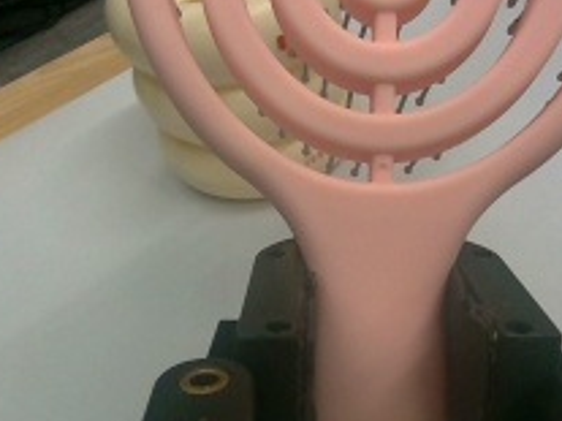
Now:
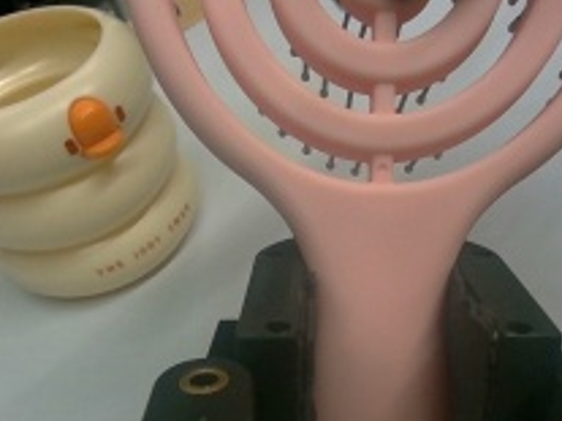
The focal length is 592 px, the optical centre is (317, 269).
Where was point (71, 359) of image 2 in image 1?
[237, 254]
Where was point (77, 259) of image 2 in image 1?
hidden
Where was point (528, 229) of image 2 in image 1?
out of view
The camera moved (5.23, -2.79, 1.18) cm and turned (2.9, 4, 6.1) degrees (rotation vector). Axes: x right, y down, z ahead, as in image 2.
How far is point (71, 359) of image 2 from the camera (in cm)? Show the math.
Match in image 1: (237, 254)
Lens distortion: small
Without the rotation = (237, 254) rotated by (-2.9, -4, -6.1) degrees = (195, 295)
Parallax in x = 195 − 71 = 124 px
Pixels from centre = 195 − 317 = -122 px
Depth = (focal length × move right − pixels from centre × move ahead) / parallax = (592 × 5.23 − (-122) × 1.18) / 124 = (3096.16 − (-143.96)) / 124 = 3240.12 / 124 = 26.1 cm
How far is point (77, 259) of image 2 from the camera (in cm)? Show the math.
Match in image 1: hidden, so can't triangulate
Depth ≈ 25.5 cm
